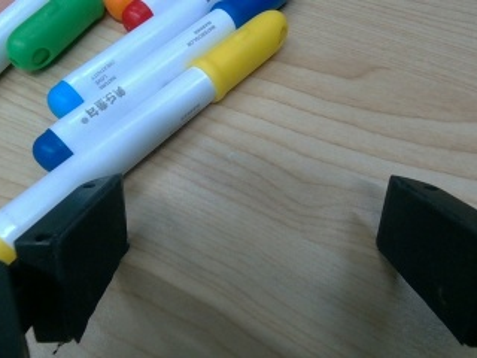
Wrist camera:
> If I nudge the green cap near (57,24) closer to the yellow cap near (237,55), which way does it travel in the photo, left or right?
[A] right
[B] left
A
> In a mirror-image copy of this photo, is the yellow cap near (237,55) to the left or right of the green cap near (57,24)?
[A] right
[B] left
B
